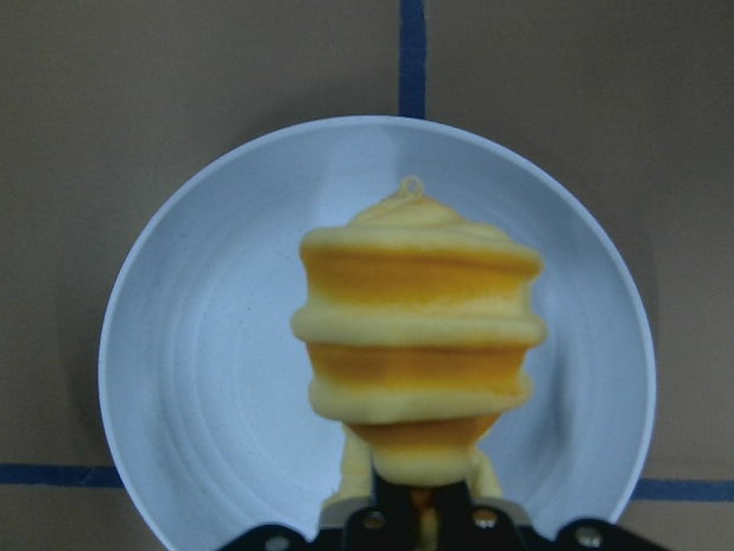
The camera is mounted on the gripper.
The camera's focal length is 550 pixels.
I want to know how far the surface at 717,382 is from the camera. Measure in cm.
Roughly 22 cm from the viewpoint.

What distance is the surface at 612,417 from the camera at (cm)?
Somewhere near 20 cm.

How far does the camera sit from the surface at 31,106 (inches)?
8 in or so.

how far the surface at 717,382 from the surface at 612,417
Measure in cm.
Roughly 5 cm.

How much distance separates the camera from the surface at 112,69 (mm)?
About 211 mm from the camera.

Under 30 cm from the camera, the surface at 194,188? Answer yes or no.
yes

